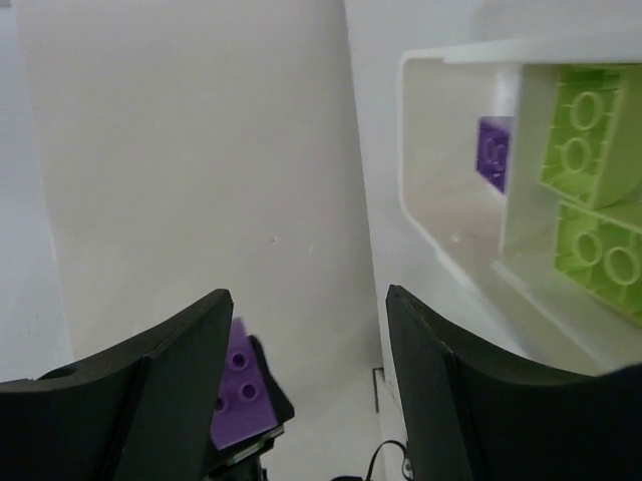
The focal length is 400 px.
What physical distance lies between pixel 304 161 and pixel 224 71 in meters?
0.210

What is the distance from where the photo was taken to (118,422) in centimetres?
6.7

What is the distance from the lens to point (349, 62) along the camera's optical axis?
71.9 cm

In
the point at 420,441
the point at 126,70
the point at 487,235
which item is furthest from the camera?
the point at 126,70

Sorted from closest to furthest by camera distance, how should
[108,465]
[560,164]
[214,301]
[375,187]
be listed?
[108,465] → [214,301] → [560,164] → [375,187]

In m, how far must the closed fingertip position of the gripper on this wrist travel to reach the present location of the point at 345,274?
0.613

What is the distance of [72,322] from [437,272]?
0.655 metres

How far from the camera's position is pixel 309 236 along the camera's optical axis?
74.4 cm

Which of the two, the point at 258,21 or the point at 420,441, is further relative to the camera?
the point at 258,21

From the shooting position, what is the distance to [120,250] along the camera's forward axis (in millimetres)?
702

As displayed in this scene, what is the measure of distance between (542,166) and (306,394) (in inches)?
27.67

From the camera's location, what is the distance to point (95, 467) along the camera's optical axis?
0.064 m

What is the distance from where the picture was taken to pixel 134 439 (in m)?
0.072

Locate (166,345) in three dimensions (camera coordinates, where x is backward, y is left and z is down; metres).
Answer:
(-0.090, 0.036, 0.023)

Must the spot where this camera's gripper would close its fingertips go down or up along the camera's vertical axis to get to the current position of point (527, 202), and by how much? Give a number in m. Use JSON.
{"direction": "up", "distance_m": 0.037}

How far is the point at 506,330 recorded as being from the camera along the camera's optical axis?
0.472 ft

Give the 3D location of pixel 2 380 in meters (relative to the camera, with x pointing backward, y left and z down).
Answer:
(-0.723, 0.591, 0.253)

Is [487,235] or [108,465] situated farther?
[487,235]

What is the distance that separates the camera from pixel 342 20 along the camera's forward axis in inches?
27.99

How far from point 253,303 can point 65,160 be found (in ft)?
1.340

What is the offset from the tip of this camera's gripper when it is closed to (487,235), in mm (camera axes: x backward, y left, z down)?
(-60, -92, -23)

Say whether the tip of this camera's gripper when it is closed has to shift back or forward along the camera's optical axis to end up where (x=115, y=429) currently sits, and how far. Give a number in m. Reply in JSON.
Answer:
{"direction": "back", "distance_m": 0.083}

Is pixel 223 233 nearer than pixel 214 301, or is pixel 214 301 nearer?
pixel 214 301

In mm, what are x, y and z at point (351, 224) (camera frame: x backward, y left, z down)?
(-751, -54, -35)

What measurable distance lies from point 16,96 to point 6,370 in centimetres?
49.0

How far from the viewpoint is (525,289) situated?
0.523 ft
